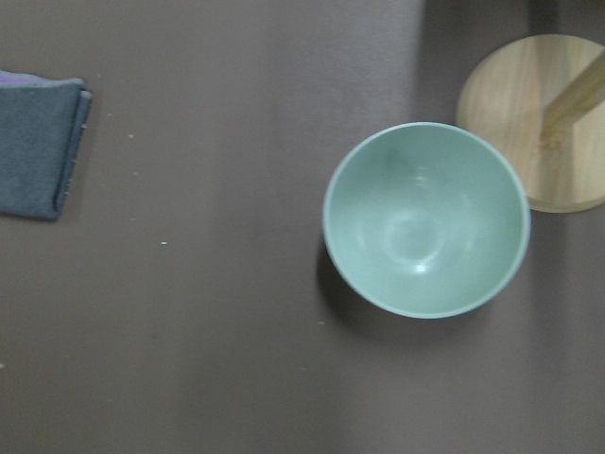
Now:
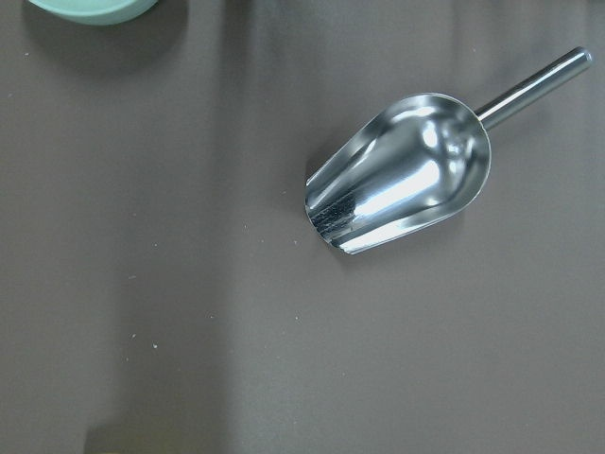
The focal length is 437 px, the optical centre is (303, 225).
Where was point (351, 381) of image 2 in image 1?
out of view
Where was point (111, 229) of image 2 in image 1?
out of view
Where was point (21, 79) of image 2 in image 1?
[323, 350]
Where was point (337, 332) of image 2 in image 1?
out of view
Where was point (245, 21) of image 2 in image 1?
[565, 281]
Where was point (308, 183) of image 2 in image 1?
out of view
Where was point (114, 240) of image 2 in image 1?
out of view
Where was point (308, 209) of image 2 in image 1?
out of view
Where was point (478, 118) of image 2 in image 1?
out of view
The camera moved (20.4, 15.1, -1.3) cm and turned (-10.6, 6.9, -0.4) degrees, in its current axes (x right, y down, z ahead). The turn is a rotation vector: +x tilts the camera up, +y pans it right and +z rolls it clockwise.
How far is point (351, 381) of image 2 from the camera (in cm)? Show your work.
Same point in image 1: out of view, so can't triangulate
Depth by eye: about 36.2 cm
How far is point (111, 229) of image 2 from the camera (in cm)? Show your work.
Same point in image 1: out of view, so can't triangulate
Depth by eye: about 35.5 cm
